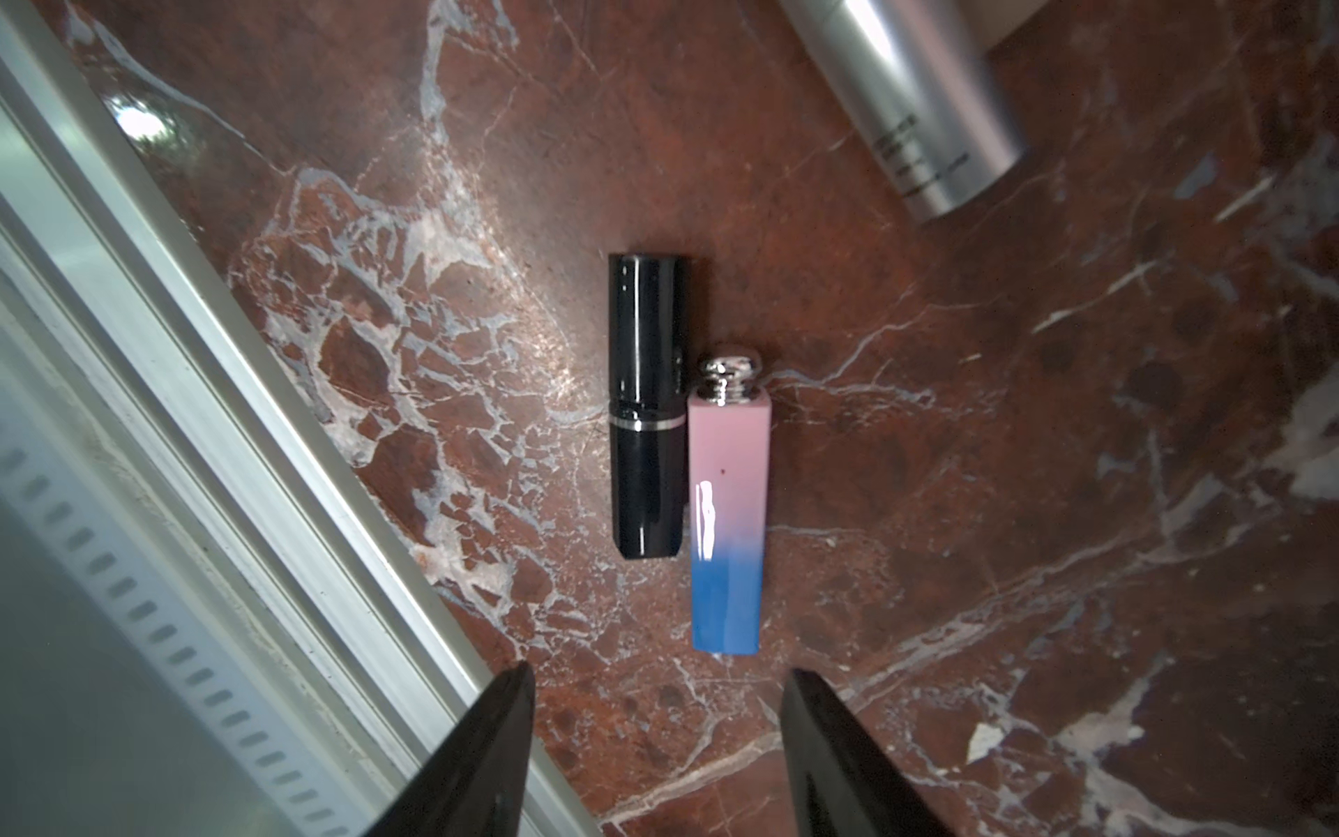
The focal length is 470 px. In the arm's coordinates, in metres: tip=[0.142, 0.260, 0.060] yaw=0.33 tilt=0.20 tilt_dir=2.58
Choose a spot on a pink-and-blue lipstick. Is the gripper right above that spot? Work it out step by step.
Pink-and-blue lipstick: at (729, 501)
Spot straight below the gripper: (679, 538)
Offset right in the picture ≈ 0.014 m
Offset up in the picture ≈ 0.023 m
Picture right, in the arm's axes = (cos(yaw), sin(yaw)) = (cos(0.33), sin(0.33)) = (0.946, 0.324)
Picture up, in the arm's axes = (-sin(yaw), cos(yaw)) = (-0.324, 0.946)
Move = offset right * picture right + offset up * picture up = 0.014 * (0.946, 0.324) + 0.023 * (-0.324, 0.946) = (0.006, 0.026) m
New position = tip + move = (0.142, 0.260) + (0.006, 0.026) = (0.148, 0.286) m
Distance to move = sqrt(0.006^2 + 0.026^2) = 0.027 m
Lined up (within 0.02 m)? 0.027 >= 0.02, so no
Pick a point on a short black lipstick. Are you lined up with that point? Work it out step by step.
Short black lipstick: at (646, 406)
Spot straight below the gripper: (679, 538)
Offset right in the picture ≈ -0.007 m
Offset up in the picture ≈ 0.045 m
Picture right, in the arm's axes = (cos(yaw), sin(yaw)) = (cos(0.33), sin(0.33)) = (0.946, 0.324)
Picture up, in the arm's axes = (-sin(yaw), cos(yaw)) = (-0.324, 0.946)
Move = offset right * picture right + offset up * picture up = -0.007 * (0.946, 0.324) + 0.045 * (-0.324, 0.946) = (-0.021, 0.040) m
New position = tip + move = (0.142, 0.260) + (-0.021, 0.040) = (0.121, 0.300) m
Distance to move = sqrt((-0.021)^2 + 0.040^2) = 0.045 m
Lined up (within 0.02 m)? 0.045 >= 0.02, so no
